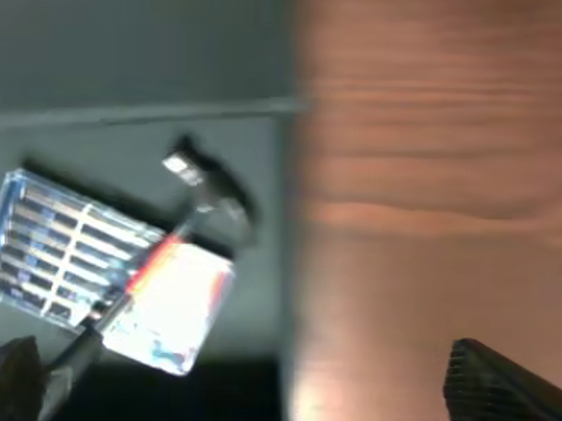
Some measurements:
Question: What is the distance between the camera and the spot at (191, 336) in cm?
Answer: Approximately 28.7 cm

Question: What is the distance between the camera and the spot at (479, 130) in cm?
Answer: Approximately 27.9 cm

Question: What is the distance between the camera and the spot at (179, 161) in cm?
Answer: Approximately 26.6 cm

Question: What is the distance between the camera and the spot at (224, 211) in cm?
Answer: Approximately 27.6 cm

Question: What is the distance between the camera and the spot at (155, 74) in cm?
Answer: Approximately 19.0 cm

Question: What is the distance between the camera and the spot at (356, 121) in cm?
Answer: Approximately 27.3 cm

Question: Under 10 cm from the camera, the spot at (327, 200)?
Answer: No

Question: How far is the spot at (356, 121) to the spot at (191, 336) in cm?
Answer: Approximately 15.5 cm

